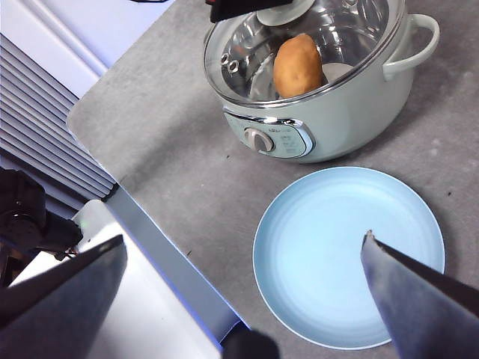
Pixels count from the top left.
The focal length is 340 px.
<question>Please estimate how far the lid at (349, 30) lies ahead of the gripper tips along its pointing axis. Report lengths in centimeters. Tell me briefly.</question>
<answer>Close to 38.6 centimetres.</answer>
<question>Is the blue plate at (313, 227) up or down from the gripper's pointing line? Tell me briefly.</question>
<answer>It's down in the gripper's frame.</answer>
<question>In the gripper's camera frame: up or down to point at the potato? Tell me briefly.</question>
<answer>In the picture, up.</answer>
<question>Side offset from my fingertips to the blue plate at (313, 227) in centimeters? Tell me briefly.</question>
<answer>Estimate: 8.3 centimetres right.</answer>
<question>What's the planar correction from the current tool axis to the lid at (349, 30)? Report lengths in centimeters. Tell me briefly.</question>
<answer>Move 14.2 centimetres right and 9.4 centimetres up.</answer>
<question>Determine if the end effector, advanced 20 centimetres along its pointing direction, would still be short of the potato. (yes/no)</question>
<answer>yes</answer>
